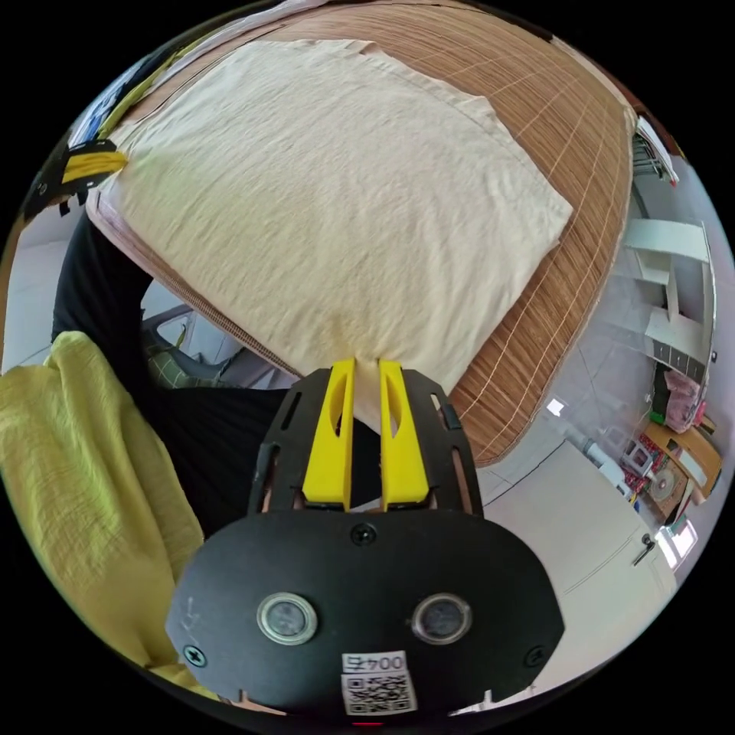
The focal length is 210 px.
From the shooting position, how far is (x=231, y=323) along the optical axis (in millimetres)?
176

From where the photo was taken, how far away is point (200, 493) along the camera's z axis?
185 millimetres

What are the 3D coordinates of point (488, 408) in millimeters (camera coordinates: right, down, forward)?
(140, 42, 228)

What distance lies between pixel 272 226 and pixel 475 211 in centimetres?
19.9

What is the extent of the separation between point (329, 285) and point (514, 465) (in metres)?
1.65

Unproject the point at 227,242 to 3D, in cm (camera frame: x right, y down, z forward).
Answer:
(-12.5, -11.4, 14.3)

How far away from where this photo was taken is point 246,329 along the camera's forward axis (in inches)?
6.61

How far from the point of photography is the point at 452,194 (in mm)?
164

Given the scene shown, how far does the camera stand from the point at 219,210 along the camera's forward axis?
134 millimetres

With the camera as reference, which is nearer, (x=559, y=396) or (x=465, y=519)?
(x=465, y=519)

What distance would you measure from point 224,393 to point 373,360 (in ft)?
0.82

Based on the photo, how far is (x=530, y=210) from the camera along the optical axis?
165mm

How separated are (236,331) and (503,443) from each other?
1.131 ft

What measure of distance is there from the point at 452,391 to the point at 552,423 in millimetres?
1591

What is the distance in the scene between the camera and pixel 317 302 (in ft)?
0.54

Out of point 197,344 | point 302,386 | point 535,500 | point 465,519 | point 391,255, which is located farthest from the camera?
point 535,500

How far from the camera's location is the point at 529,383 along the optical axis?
0.24 meters

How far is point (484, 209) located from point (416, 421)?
235 mm

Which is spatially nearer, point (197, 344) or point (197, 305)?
point (197, 305)

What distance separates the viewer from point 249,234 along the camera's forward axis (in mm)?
145

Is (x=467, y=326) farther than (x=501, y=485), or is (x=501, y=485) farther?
(x=501, y=485)

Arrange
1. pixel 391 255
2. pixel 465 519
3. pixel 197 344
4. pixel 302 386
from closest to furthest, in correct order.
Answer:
pixel 465 519 < pixel 302 386 < pixel 391 255 < pixel 197 344

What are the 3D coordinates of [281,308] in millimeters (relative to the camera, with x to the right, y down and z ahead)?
(-72, -52, 163)
